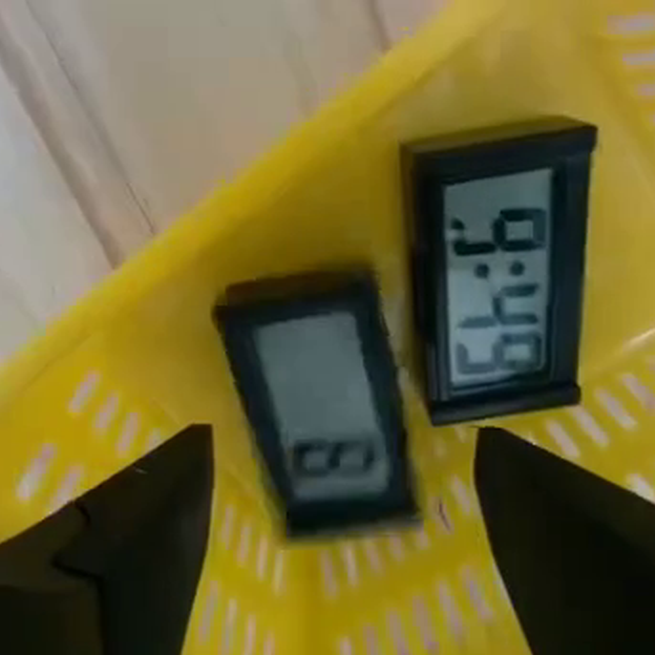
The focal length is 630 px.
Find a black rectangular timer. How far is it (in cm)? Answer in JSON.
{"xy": [497, 180], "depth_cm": 12.1}
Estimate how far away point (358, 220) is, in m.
0.14
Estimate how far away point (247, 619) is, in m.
0.14
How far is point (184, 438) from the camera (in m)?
0.10
